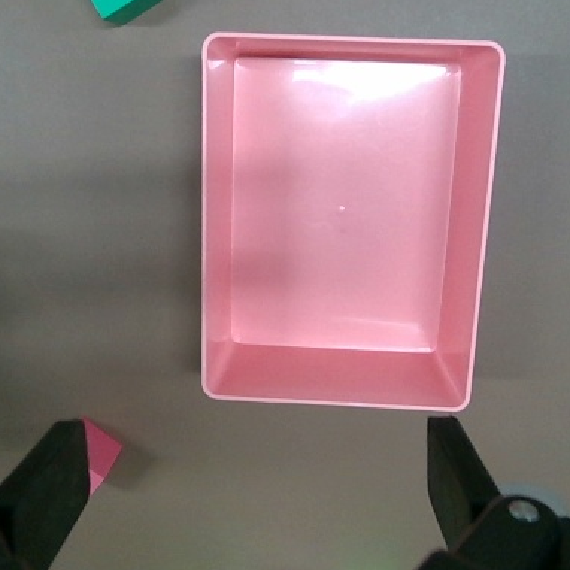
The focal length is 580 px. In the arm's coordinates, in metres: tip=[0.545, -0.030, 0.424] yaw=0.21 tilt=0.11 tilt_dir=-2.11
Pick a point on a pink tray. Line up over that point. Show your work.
Pink tray: at (349, 146)
Going straight down, the gripper lands at: (311, 193)
Error right in the image ≈ 0.038 m
Error up in the image ≈ 0.046 m
Image right, in the arm's axes = (cos(yaw), sin(yaw)) = (cos(0.21), sin(0.21)) = (0.978, 0.208)
Image up, in the arm's axes = (-sin(yaw), cos(yaw)) = (-0.208, 0.978)
Move = error right × image right + error up × image up = 0.038 × (0.978, 0.208) + 0.046 × (-0.208, 0.978) = (0.028, 0.053) m
Goal = tip + move = (0.545, -0.030) + (0.028, 0.053) = (0.573, 0.023) m
Length of the move = √(0.028² + 0.053²) = 0.060 m
Already lined up (within 0.02 m)? 0.060 ≥ 0.02, so no
